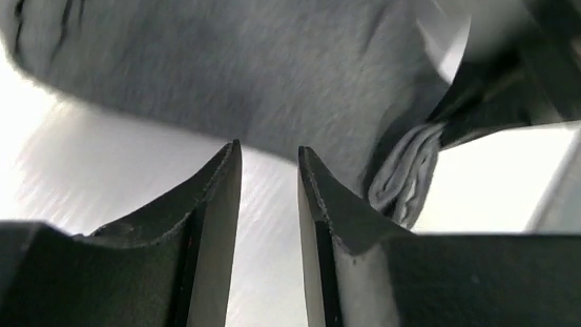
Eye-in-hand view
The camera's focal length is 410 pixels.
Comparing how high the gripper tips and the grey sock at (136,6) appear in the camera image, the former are lower.
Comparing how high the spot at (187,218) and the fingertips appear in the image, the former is lower.
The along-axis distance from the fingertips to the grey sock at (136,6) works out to 2in.
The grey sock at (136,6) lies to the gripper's left.
